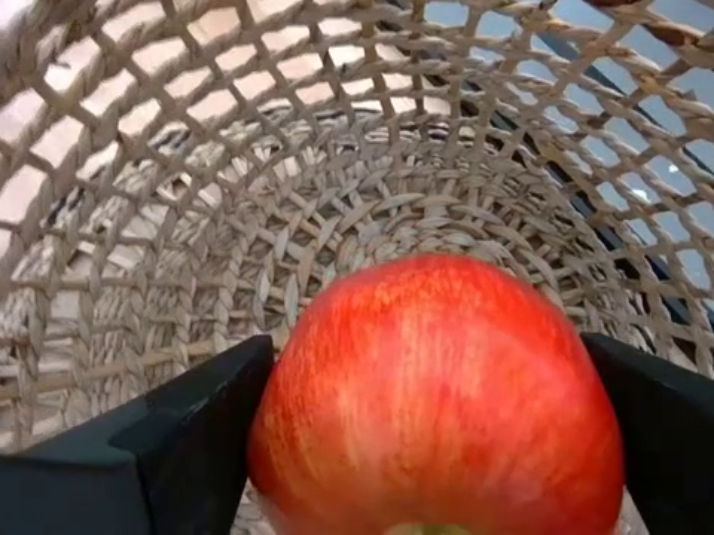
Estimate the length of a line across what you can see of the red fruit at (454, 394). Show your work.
True span ~ 5.9 cm
Opposite edges: (265, 394), (604, 394)
Span in the image = 604 - 265 = 339 px
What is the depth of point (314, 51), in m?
0.23
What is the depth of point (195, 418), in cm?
7.1
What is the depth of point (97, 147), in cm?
20.1
